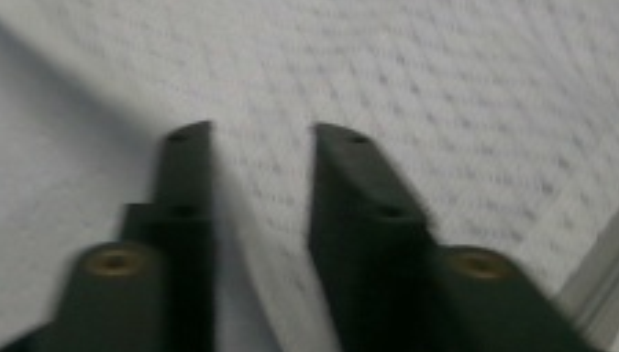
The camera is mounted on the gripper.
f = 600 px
Of the point at (x=455, y=48) and the point at (x=4, y=317), the shallower in depth is the point at (x=4, y=317).
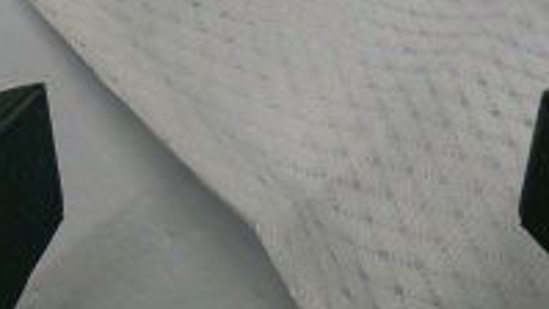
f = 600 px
Of the point at (x=188, y=296) and the point at (x=492, y=114), the shallower in depth is the point at (x=188, y=296).
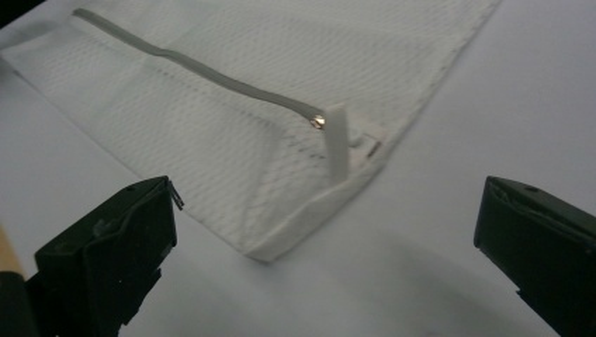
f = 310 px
Of the point at (x=260, y=80) and the point at (x=412, y=289), the shallower in depth is the point at (x=412, y=289).
